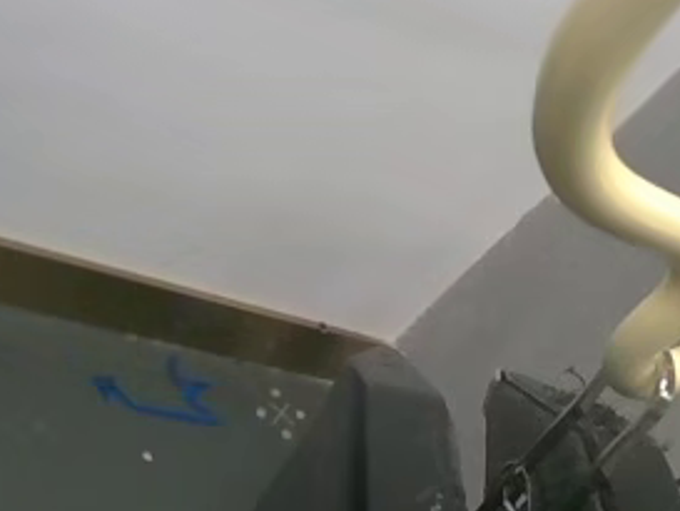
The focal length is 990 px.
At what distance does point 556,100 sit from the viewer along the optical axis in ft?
0.257

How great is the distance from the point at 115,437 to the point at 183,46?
33.5 centimetres

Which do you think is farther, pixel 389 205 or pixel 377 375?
pixel 389 205

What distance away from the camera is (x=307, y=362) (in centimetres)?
98.1

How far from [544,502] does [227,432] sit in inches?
32.66

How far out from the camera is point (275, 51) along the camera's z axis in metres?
0.689

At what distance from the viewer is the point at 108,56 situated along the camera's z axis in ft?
2.210

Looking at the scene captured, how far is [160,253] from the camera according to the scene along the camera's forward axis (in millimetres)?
844

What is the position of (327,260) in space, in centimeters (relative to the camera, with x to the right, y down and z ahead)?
(-1.0, 0.7, 88.4)

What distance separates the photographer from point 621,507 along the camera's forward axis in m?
0.071

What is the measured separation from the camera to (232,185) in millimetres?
796

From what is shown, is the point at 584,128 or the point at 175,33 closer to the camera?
the point at 584,128

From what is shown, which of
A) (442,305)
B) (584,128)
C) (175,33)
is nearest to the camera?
(584,128)

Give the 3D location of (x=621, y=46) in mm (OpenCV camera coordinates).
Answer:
(22, -16, 79)

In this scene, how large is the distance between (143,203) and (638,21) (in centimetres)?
73.9

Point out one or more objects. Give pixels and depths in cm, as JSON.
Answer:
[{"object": "end clip", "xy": [641, 410], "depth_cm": 8.3}]

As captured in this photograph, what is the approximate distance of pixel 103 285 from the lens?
85.1cm

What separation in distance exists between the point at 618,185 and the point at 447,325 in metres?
0.877
